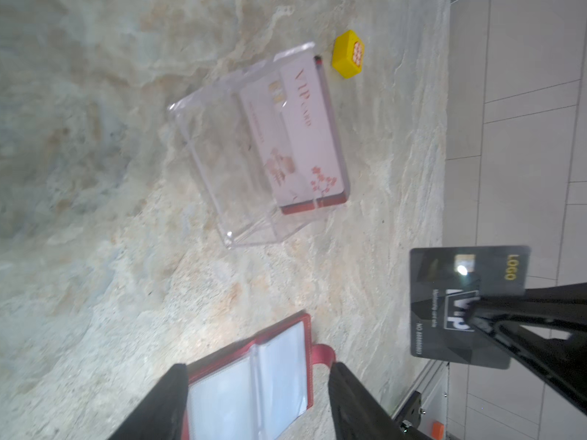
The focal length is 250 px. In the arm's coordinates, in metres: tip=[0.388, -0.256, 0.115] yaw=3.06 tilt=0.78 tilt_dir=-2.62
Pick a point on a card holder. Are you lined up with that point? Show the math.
Card holder: pixel (262, 380)
Going straight down, the gripper lands at: (164, 304)
Error right in the picture ~ 0.085 m
Error up in the picture ~ -0.084 m
Picture right, in the arm's axes = (cos(yaw), sin(yaw)) = (cos(3.06), sin(3.06)) = (-0.997, 0.082)
Picture up, in the arm's axes = (-sin(yaw), cos(yaw)) = (-0.082, -0.997)
Move = error right * picture right + error up * picture up = 0.085 * (-0.997, 0.082) + (-0.084) * (-0.082, -0.997) = (-0.078, 0.091) m
Goal = tip + move = (0.388, -0.256) + (-0.078, 0.091) = (0.310, -0.165) m
Length of the move = sqrt((-0.078)**2 + 0.091**2) = 0.120 m
Lined up (within 0.02 m)? 0.120 >= 0.02, so no
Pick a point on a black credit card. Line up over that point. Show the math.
Black credit card: pixel (460, 304)
Going straight down, the gripper lands at: (164, 304)
Error right in the picture ~ 0.167 m
Error up in the picture ~ -0.003 m
Picture right, in the arm's axes = (cos(yaw), sin(yaw)) = (cos(3.06), sin(3.06)) = (-0.997, 0.082)
Picture up, in the arm's axes = (-sin(yaw), cos(yaw)) = (-0.082, -0.997)
Move = error right * picture right + error up * picture up = 0.167 * (-0.997, 0.082) + (-0.003) * (-0.082, -0.997) = (-0.166, 0.017) m
Goal = tip + move = (0.388, -0.256) + (-0.166, 0.017) = (0.222, -0.239) m
Length of the move = sqrt((-0.166)**2 + 0.017**2) = 0.167 m
Lined up already (within 0.02 m)? 0.167 >= 0.02, so no
